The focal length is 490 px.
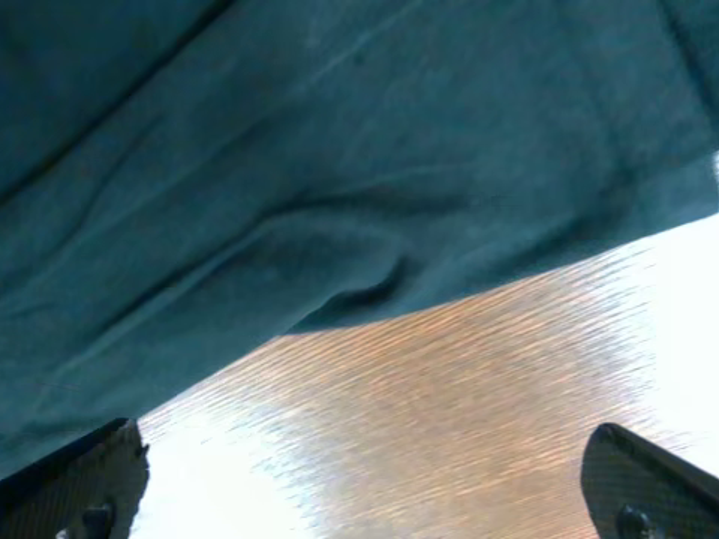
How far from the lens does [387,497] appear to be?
244mm

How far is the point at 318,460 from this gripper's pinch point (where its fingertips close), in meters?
0.161

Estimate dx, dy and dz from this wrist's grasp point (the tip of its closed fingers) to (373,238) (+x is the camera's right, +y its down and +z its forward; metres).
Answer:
(0.005, -0.047, 0.101)

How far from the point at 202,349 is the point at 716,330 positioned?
21.7 centimetres

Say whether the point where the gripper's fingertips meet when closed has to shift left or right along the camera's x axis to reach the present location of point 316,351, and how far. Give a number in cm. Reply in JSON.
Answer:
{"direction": "left", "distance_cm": 2.0}

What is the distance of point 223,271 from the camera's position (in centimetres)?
21.1

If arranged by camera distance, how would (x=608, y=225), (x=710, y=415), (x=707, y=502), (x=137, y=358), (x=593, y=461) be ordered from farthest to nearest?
(x=137, y=358)
(x=710, y=415)
(x=608, y=225)
(x=593, y=461)
(x=707, y=502)

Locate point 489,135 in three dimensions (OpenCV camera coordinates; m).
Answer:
(0.047, -0.049, 0.176)

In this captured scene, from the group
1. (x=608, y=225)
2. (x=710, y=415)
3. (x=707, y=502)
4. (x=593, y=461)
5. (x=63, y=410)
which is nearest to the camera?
(x=707, y=502)

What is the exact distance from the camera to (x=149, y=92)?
190mm

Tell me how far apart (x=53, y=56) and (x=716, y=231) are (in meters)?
0.264

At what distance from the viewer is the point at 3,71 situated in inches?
7.77

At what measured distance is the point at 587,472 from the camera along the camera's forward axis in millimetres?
94

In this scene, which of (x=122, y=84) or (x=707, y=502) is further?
(x=122, y=84)

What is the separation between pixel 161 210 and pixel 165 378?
8.4 centimetres

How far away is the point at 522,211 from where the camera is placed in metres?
0.184

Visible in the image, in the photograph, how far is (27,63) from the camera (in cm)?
19.5

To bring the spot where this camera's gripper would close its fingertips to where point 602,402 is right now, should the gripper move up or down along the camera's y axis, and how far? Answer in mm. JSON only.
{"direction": "down", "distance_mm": 23}

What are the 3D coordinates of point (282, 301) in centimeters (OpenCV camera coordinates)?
(-3.3, 1.4, 21.0)

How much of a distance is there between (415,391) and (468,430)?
0.031 meters

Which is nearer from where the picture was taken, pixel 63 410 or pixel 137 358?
pixel 137 358

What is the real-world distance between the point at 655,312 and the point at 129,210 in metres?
0.220

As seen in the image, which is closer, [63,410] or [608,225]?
[608,225]

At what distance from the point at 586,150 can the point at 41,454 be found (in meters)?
0.313

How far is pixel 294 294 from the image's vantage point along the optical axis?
0.208 m

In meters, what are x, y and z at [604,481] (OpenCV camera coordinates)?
(0.044, 0.039, 0.087)

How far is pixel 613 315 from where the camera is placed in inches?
7.60
